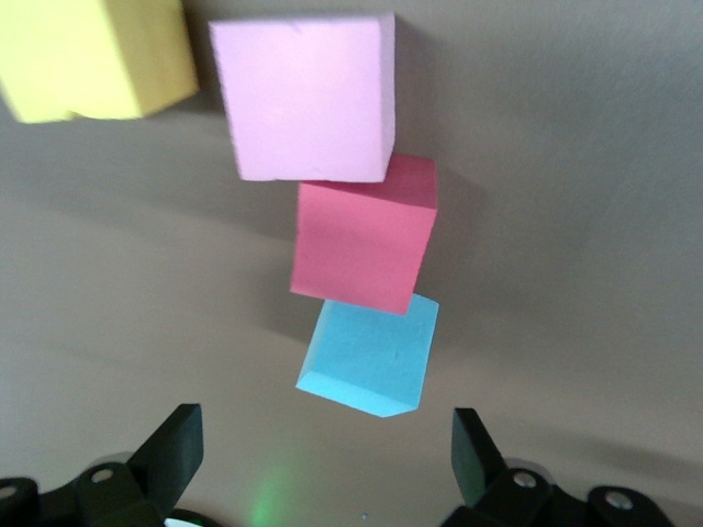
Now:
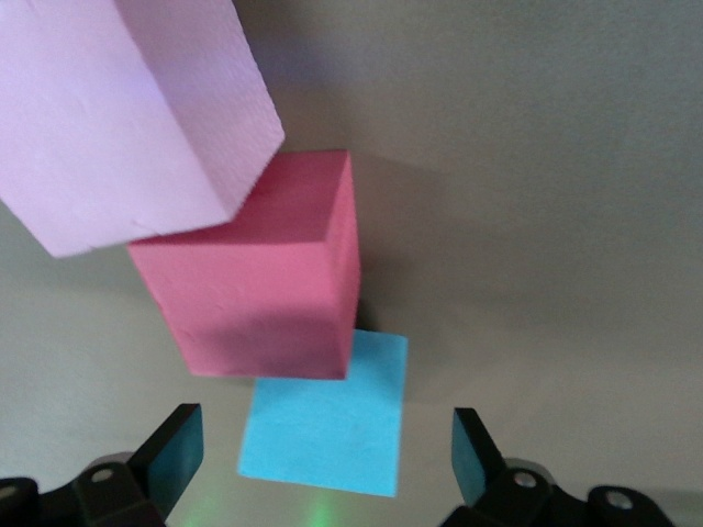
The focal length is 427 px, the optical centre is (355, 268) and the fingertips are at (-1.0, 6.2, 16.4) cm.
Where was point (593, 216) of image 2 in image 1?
[581, 246]
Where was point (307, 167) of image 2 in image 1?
[410, 164]
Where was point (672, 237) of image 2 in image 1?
[628, 271]
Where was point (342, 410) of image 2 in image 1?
[388, 342]
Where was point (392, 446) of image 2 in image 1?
[421, 373]
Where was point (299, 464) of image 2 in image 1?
[353, 374]
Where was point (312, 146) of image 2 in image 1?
[412, 153]
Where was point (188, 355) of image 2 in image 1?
[297, 273]
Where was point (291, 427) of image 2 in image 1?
[351, 346]
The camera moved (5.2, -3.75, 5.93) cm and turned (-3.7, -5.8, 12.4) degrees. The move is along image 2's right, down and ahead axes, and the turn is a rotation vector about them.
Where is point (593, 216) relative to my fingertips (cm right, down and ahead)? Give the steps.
In image 1: (581, 246)
Lens distortion: small
Corrected for the turn = (581, 246) rotated by (3.7, 5.8, -12.4) degrees = (628, 160)
Disparity in y = 160 - 216 = -56 px
Pixels from centre = 160 - 268 = -108 px
Depth = (focal length × move down - pixels from centre × move ahead) / disparity = (427 × (-3.75) - (-108) × 5.93) / (-56) = (-1601.25 - (-640.44)) / (-56) = -960.81 / (-56) = 17.2 cm
Right of the camera = (x - centre x) × depth / focal length = (593 - 355) × 17.2 / 427 = 9.6 cm
Down from the camera = (y - centre y) × depth / focal length = (216 - 268) × 17.2 / 427 = -2.1 cm
Offset = (right, down, depth) - fingertips = (9.6, -2.1, 17.2) - (-1.0, 6.2, 16.4) = (10.6, -8.3, 0.8) cm
If I closed now, would that point be between the fingertips? no
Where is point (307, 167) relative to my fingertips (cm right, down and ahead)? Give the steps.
In image 1: (410, 164)
Lens distortion: small
Corrected for the turn = (410, 164) rotated by (3.7, 5.8, -12.4) degrees = (428, 118)
Disparity in x = 428 - 307 = 121 px
Pixels from centre = 428 - 355 = 73 px
Depth = (focal length × move right - pixels from centre × move ahead) / disparity = (427 × 5.2 - 73 × 5.93) / 121 = (2220.4 - 432.89) / 121 = 1787.51 / 121 = 14.8 cm
Right of the camera = (x - centre x) × depth / focal length = (307 - 355) × 14.8 / 427 = -1.7 cm
Down from the camera = (y - centre y) × depth / focal length = (167 - 268) × 14.8 / 427 = -3.5 cm
Offset = (right, down, depth) - fingertips = (-1.7, -3.5, 14.8) - (-1.0, 6.2, 16.4) = (-0.7, -9.7, -1.6) cm
If I closed now, would that point be between the fingertips? no
